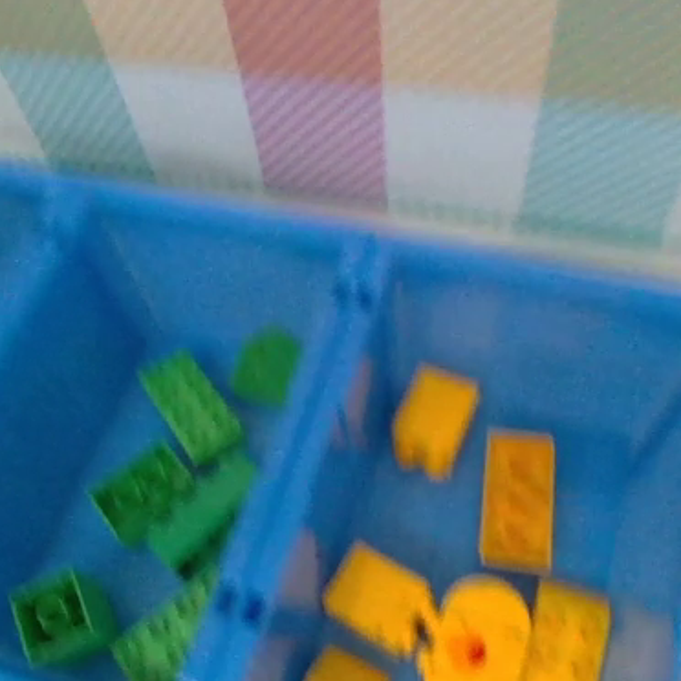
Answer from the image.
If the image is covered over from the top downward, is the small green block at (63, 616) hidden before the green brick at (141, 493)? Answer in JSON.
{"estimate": "no"}

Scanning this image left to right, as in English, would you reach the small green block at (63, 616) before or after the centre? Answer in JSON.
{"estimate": "before"}

